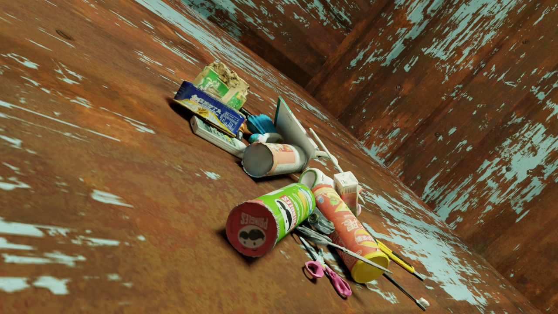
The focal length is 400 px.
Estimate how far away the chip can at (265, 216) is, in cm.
61.3
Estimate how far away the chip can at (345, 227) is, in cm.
77.4
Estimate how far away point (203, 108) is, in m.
0.794
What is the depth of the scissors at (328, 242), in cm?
67.9
